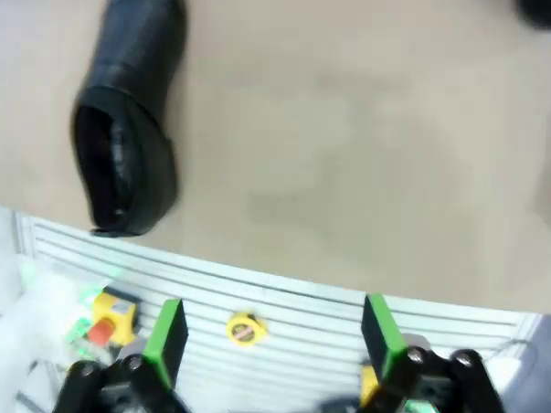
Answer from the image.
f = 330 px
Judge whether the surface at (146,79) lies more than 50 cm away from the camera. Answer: No
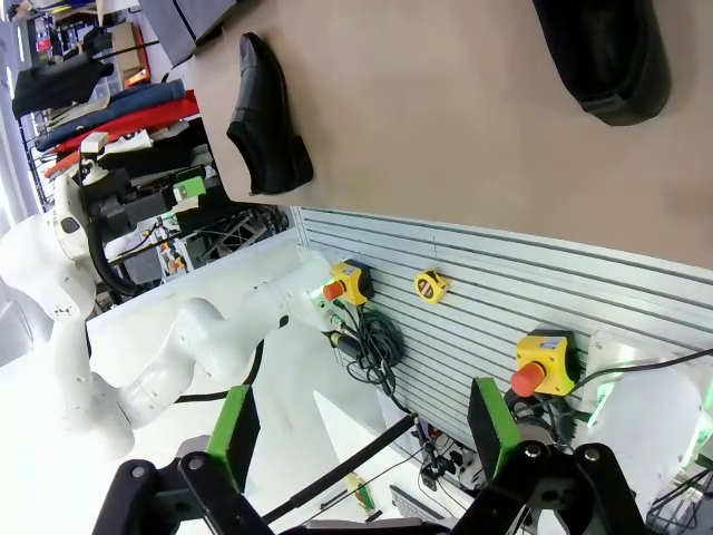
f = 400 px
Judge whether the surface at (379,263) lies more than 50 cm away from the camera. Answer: Yes
